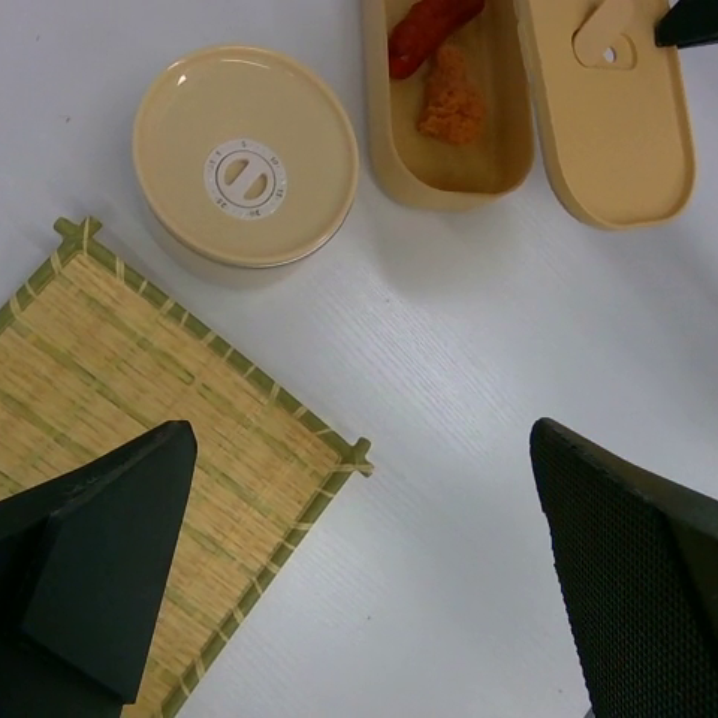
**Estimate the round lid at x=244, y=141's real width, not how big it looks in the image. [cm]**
11.3cm or so.

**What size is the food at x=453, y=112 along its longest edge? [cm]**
Around 6.1cm long.

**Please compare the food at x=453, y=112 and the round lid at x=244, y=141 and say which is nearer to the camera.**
The round lid is closer.

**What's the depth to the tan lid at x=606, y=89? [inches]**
11.8in from the camera.

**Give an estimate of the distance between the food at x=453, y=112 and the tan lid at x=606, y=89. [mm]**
Somewhere around 101mm.

